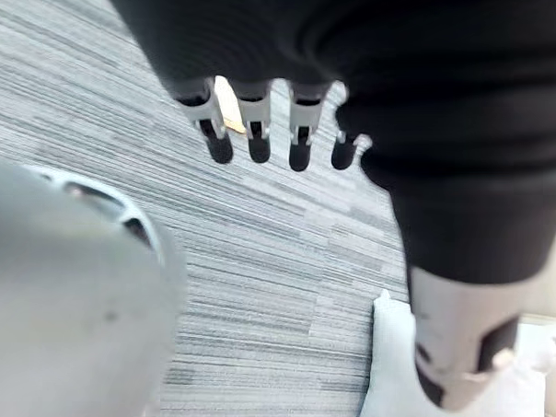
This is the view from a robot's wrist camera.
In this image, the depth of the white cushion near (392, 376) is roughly 24.1 inches.
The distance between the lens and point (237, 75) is 2.8 inches.
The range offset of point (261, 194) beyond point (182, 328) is 3.5 inches.
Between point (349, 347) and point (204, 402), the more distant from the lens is point (349, 347).
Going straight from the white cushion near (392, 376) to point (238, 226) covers 19.2 inches.
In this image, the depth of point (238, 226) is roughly 21.6 inches.
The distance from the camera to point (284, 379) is 22.0 inches.
